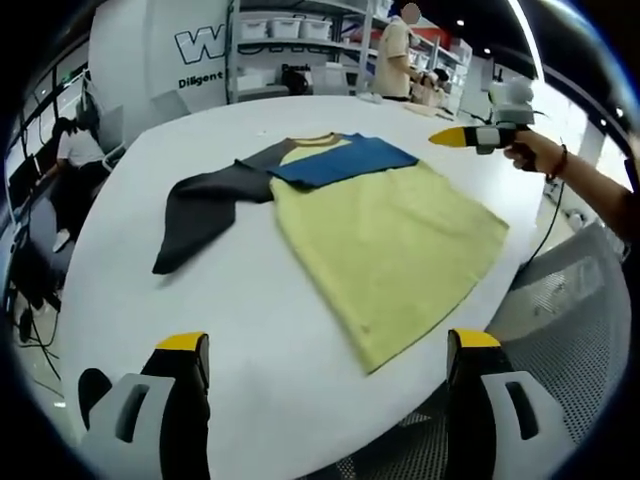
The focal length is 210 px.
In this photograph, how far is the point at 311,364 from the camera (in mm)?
147

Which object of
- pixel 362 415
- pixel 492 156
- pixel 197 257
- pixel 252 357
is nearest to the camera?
pixel 362 415

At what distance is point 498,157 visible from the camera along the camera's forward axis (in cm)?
69.1

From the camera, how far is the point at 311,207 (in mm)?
274

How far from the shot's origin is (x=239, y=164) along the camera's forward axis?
34.7 cm

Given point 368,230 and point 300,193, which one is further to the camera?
point 300,193

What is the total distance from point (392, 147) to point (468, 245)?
30.9cm

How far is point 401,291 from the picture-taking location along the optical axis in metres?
0.20

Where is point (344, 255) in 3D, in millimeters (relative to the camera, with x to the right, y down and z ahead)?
(21, 16, 225)

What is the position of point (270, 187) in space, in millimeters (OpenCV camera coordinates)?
(-80, -77, 297)

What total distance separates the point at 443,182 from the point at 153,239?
515 millimetres

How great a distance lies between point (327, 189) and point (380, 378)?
253 millimetres

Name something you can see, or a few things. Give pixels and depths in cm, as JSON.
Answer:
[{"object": "shirt", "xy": [385, 235], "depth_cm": 25.1}, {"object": "grey sleeve", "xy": [200, 215], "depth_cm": 24.7}]

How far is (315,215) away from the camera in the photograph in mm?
264

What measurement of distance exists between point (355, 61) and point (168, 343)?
11.422 feet

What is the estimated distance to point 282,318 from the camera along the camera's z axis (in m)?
0.17

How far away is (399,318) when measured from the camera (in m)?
0.18

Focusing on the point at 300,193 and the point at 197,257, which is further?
the point at 300,193
